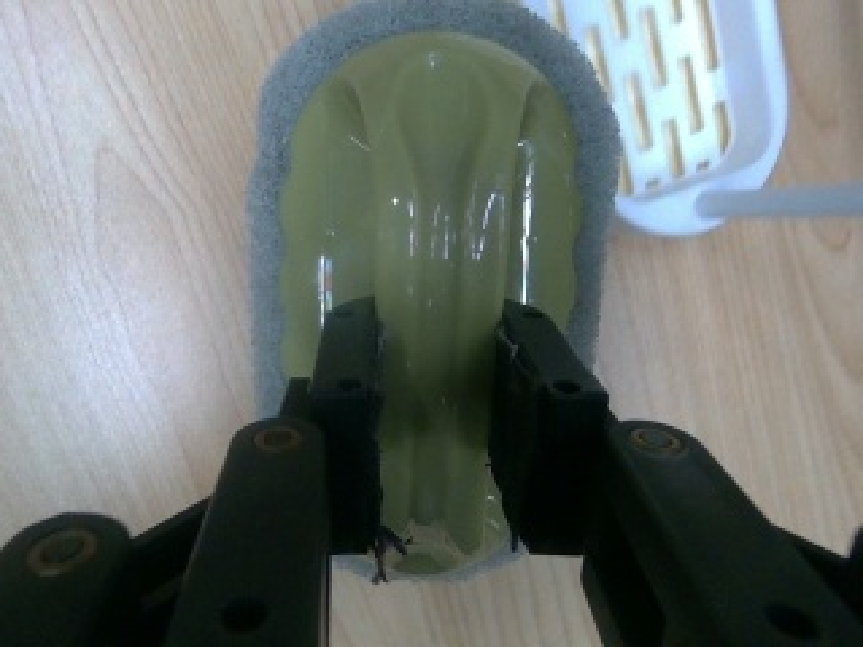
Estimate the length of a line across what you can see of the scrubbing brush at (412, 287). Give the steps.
True size: about 7.2 cm
Endpoints: (254, 287), (600, 287)
Size in pixels = 600 - 254 = 346 px
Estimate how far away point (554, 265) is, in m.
0.11
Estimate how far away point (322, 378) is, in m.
0.08
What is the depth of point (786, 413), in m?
0.21
